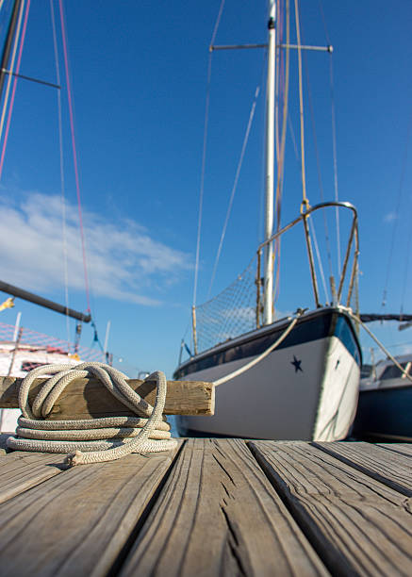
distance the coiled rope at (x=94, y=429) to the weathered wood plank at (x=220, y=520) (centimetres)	26.7
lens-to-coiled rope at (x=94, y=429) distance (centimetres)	61.0
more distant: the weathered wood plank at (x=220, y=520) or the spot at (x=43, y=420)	spot at (x=43, y=420)
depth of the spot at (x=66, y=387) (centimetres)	65.4
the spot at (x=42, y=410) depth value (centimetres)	63.1
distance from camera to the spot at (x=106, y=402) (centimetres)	64.0
